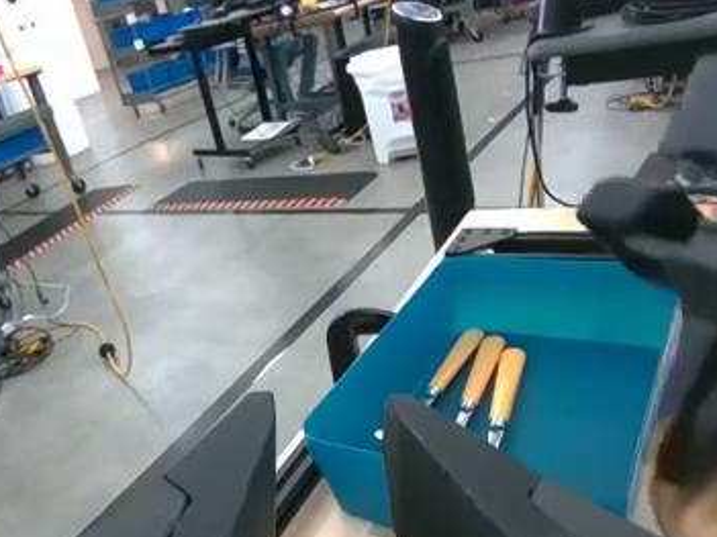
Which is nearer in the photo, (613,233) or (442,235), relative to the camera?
(613,233)

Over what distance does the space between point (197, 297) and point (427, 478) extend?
2.826 meters

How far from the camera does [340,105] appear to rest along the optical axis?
15.359 ft

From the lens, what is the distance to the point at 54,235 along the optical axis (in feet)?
12.801

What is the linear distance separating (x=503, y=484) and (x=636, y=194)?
240mm

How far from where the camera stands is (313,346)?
226.8 centimetres

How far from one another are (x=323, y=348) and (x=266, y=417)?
7.112ft

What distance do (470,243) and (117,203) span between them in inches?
157.48

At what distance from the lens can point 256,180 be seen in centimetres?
413.7

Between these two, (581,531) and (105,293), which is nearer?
(581,531)

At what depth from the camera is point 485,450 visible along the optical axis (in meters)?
0.084

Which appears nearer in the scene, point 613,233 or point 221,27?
point 613,233

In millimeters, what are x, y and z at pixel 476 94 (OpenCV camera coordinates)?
(802, -1207, 4835)

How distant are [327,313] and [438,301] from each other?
1.910 m

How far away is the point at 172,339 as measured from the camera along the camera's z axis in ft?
8.203

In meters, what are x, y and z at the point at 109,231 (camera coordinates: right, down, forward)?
(-1.495, -0.223, 3.823)

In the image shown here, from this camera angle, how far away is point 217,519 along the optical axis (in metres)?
0.062

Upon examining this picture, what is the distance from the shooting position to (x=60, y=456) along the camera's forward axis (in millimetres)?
1922

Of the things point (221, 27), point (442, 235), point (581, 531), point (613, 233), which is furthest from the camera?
point (221, 27)

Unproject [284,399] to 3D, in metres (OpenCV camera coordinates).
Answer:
(-0.230, 0.403, 2.011)

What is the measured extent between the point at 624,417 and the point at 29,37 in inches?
230.88

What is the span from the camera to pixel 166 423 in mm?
1991

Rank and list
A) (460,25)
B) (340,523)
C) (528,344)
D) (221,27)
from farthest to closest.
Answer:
(460,25)
(221,27)
(528,344)
(340,523)
